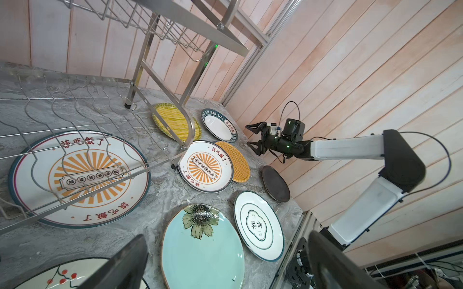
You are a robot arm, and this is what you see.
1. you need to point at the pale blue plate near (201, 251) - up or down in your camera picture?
down
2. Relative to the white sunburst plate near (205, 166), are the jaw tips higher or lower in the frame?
lower
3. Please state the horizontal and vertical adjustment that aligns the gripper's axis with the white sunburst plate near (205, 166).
left 71 mm and down 193 mm
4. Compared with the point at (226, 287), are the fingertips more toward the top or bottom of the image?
top
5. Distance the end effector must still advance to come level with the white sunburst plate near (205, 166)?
371 mm
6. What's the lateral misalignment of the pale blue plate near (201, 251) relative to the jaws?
left 55 mm
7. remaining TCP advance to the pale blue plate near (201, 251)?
156 mm
